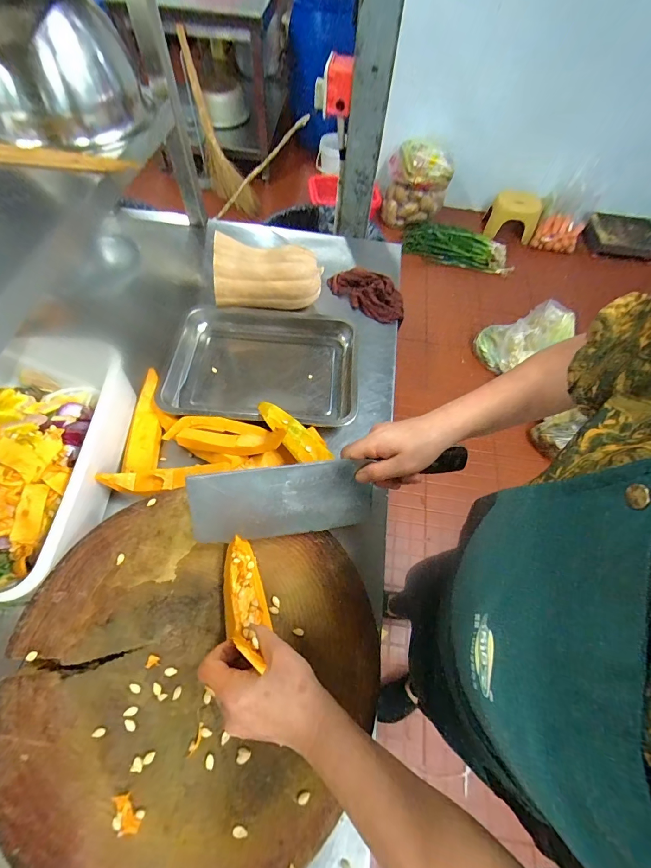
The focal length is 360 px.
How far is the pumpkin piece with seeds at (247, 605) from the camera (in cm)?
38.2
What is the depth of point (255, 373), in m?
0.652
